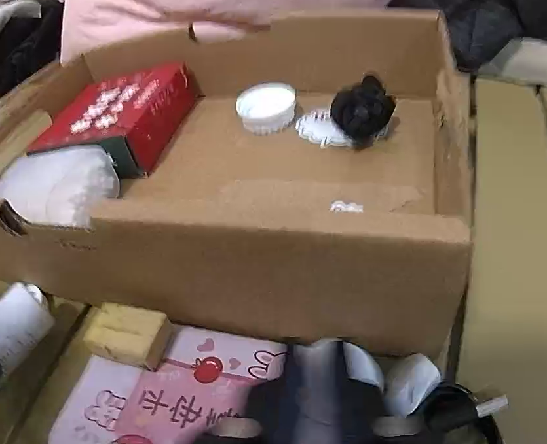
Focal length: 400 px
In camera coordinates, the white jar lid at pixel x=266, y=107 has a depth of 26.7 cm.
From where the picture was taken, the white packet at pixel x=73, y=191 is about 21.5 cm away.
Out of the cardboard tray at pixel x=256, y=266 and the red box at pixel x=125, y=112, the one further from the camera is the red box.
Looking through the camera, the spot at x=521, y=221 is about 18.4 cm away.
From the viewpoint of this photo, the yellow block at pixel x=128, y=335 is 14.6 cm away.
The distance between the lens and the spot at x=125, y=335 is 14.6 cm.
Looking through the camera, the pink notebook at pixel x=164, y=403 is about 13.1 cm away.
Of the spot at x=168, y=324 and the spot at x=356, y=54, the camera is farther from the spot at x=356, y=54.
